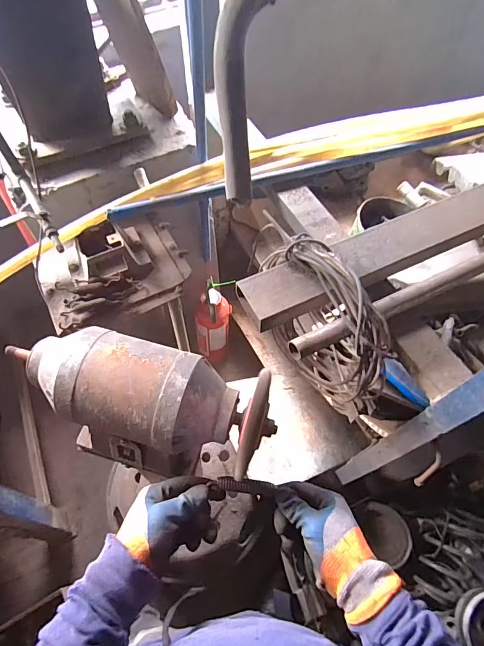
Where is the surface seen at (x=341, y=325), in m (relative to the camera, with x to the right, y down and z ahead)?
(0.181, 0.005, 0.713)

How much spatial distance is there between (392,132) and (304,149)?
0.244 meters

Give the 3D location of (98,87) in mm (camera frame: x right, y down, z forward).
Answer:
(-329, -536, 881)

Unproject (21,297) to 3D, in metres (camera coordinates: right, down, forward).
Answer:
(-0.994, -0.116, 1.696)

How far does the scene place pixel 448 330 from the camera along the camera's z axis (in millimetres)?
1153

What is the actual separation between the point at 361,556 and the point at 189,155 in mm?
931

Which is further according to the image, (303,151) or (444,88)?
(444,88)

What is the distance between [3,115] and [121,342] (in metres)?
1.050

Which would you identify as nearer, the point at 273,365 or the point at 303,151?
the point at 303,151

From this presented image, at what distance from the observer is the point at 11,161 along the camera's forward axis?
30.21 inches

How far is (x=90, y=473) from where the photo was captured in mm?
1460

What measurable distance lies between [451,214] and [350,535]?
723 mm

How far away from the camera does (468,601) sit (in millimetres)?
1136

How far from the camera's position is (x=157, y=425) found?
16.86 inches

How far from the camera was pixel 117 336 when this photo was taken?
1.589 ft

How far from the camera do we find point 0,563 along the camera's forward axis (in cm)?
136.7

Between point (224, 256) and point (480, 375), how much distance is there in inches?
54.63

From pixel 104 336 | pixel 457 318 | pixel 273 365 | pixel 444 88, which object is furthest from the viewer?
pixel 444 88

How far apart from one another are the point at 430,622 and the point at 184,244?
3.685ft

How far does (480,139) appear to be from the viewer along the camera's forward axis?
180.4 cm

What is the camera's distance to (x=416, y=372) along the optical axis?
0.734 m

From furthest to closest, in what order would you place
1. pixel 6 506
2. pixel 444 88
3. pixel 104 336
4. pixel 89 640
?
pixel 444 88 > pixel 6 506 > pixel 104 336 > pixel 89 640

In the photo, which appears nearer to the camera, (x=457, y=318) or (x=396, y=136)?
(x=396, y=136)
